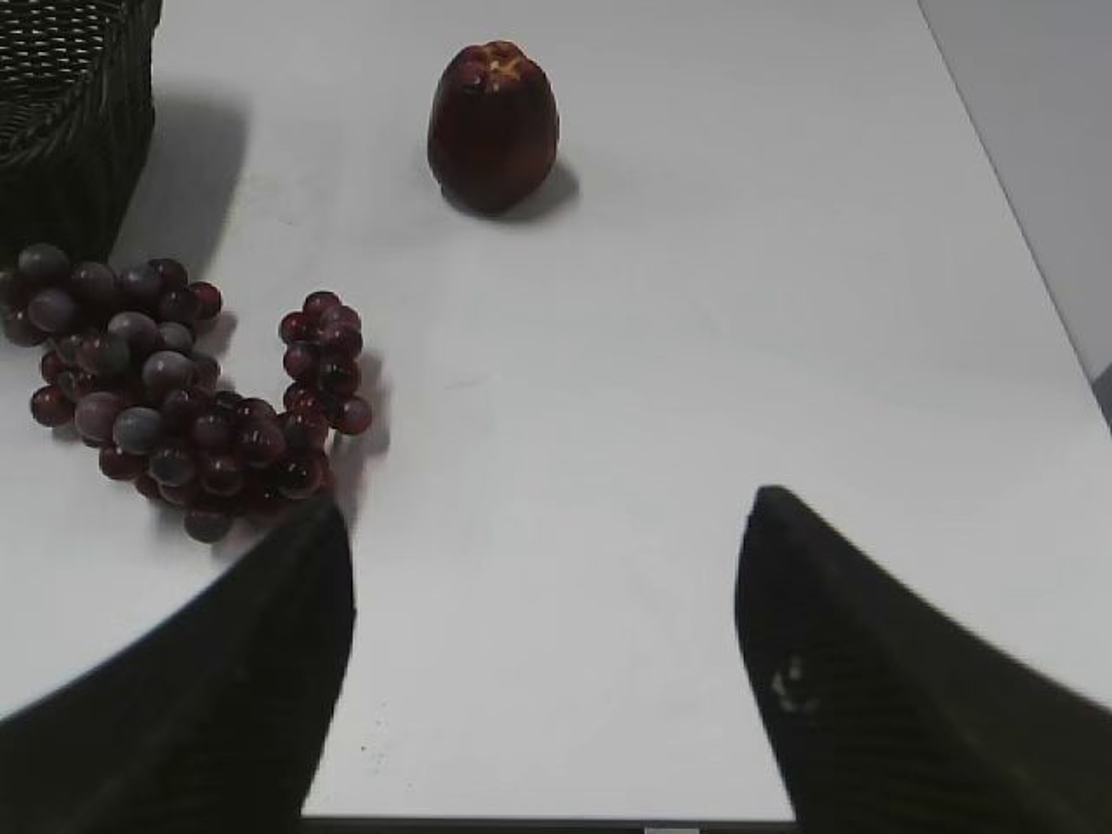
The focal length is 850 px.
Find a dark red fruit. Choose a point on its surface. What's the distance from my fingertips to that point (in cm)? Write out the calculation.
Where the fingertips would meet: pixel (551, 564), depth ≈ 12.1 cm
Dark red fruit: pixel (494, 125), depth ≈ 47.0 cm
Forward = object depth - fingertip depth = 47.0 - 12.1 = 34.9 cm
Right of the fingertips ≈ -3.5 cm
Down from the fingertips ≈ -16.8 cm
Distance = √(forward² + right² + down²) = √(34.9² + (-3.5)² + (-16.8)²) = 38.9 cm
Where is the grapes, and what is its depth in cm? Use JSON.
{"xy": [172, 391], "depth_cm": 36.5}
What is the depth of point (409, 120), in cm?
57.0
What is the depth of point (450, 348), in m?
0.447
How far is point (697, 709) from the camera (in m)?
0.333
